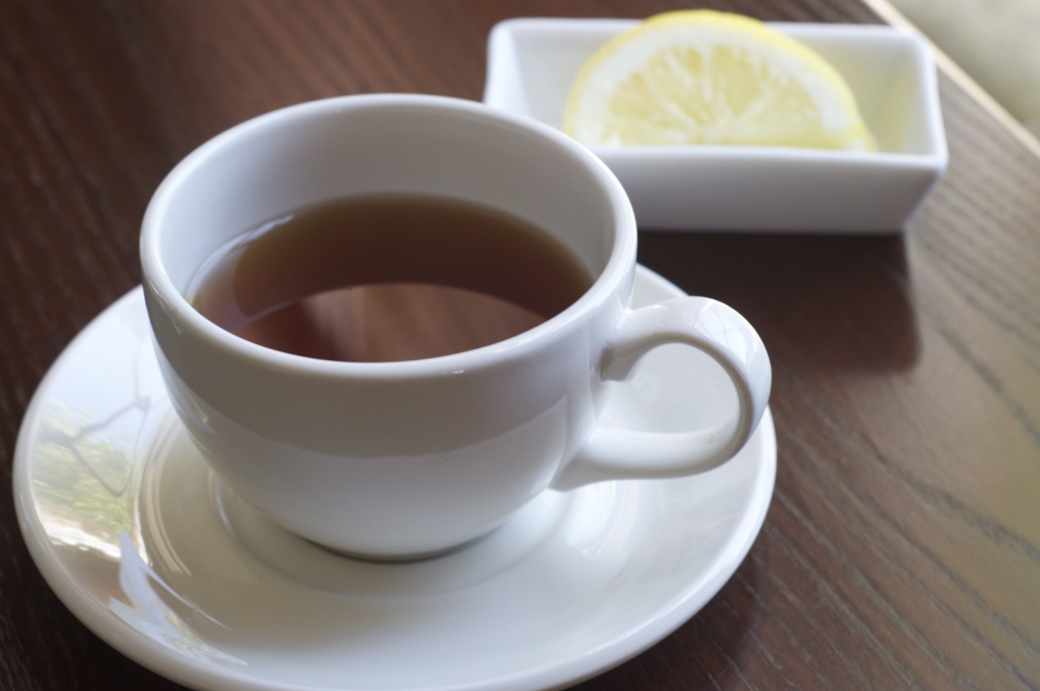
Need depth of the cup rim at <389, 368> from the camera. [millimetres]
~239 millimetres.

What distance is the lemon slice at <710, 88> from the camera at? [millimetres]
~361 millimetres.

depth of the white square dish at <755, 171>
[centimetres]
~34.0 centimetres.

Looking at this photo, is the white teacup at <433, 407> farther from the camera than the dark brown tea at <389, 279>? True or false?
False.

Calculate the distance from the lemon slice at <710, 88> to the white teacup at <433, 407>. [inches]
~5.9 inches.

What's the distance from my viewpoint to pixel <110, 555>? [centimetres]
~26.3 centimetres.

